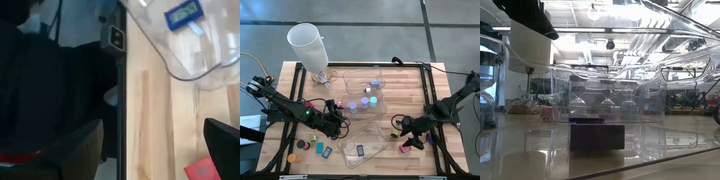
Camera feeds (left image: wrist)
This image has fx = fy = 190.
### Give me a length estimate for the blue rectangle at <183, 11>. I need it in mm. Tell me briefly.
Maybe 62 mm.

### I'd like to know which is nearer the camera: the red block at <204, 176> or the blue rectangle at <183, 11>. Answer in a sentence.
The closer one is the red block.

